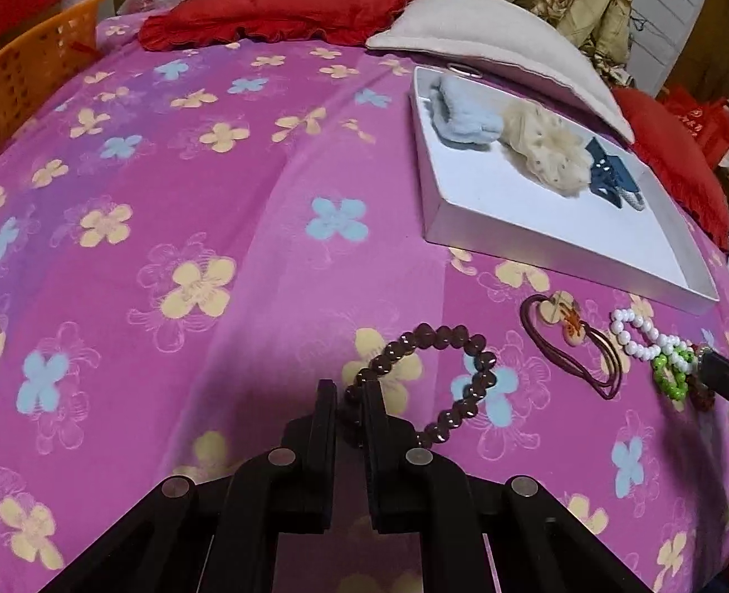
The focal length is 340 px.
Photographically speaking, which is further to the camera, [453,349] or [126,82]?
[126,82]

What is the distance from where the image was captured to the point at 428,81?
11.28 inches

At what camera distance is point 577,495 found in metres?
0.13

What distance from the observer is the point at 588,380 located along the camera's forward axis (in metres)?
0.17

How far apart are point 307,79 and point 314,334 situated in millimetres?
271

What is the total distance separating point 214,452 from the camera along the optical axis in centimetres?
11.8

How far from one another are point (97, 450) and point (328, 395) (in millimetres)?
110

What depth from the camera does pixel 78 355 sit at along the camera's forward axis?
0.12 m

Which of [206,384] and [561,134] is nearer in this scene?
[206,384]

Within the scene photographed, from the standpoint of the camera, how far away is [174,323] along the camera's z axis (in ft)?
0.47

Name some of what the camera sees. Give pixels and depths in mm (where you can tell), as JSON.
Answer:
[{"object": "brown bead bracelet", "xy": [463, 376]}, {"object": "beige pillow", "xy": [489, 34], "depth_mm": 338}, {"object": "orange basket", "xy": [0, 95]}]

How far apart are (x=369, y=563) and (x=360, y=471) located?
4.0 cm

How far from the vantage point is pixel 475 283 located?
0.19 meters

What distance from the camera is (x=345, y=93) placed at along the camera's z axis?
0.907ft

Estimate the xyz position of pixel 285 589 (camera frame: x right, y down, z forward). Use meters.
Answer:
(-0.029, 0.113, 0.094)

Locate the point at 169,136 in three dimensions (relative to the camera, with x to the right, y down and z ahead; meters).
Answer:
(-0.149, -0.126, 0.215)

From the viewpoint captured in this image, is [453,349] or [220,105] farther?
[220,105]

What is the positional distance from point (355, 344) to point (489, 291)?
0.09 metres
